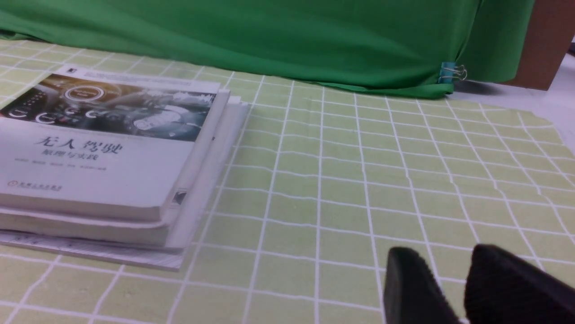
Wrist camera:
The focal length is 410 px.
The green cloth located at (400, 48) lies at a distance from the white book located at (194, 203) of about 15.8 inches.
